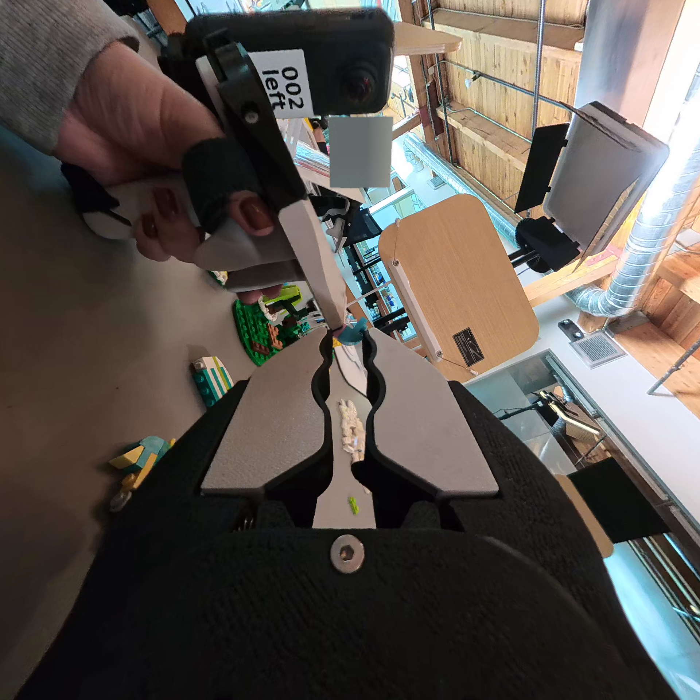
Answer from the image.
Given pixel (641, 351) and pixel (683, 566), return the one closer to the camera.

pixel (683, 566)

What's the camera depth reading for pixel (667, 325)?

It's 326 centimetres away.

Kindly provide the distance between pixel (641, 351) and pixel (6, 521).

About 474 centimetres apart.

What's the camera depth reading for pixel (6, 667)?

Approximately 8 centimetres.

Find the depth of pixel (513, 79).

Around 381 centimetres.

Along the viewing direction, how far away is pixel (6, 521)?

The depth is 9 centimetres.

